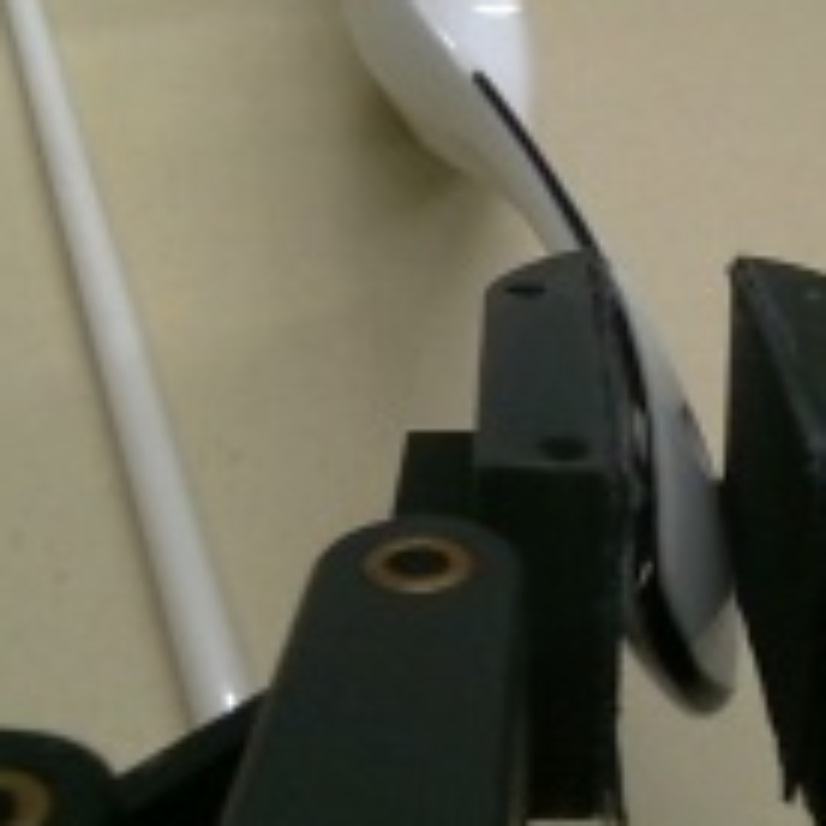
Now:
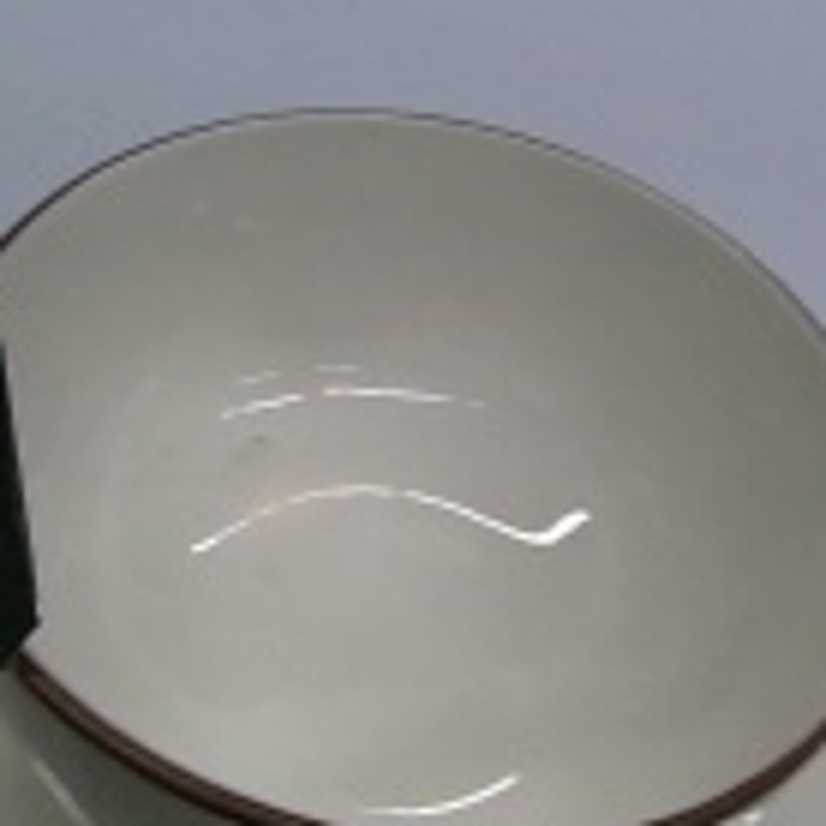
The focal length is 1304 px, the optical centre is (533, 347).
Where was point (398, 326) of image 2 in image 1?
out of view
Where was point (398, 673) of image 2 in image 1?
out of view
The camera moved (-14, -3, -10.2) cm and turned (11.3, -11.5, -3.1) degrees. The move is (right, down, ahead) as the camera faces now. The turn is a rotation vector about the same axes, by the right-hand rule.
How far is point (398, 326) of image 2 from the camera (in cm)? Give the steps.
Match in image 1: out of view, so can't triangulate
Depth by eye ≈ 20.7 cm
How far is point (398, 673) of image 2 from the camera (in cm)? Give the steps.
Match in image 1: out of view, so can't triangulate
Depth by eye ≈ 19.9 cm
